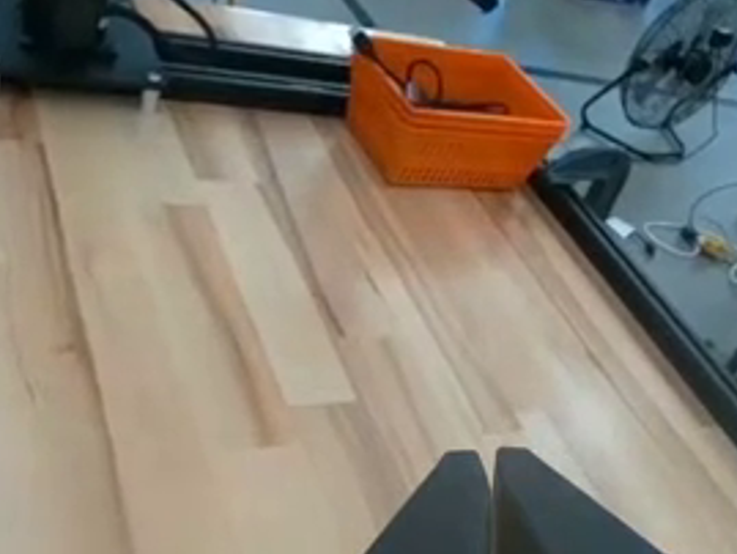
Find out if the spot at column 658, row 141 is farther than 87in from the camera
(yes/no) Yes.
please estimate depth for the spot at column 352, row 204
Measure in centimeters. 64.4cm.
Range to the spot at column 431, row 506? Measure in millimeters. 85mm.
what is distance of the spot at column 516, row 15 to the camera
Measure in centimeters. 391.7cm.
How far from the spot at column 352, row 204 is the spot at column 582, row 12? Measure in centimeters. 396.7cm.
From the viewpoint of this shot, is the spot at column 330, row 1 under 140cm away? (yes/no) No.
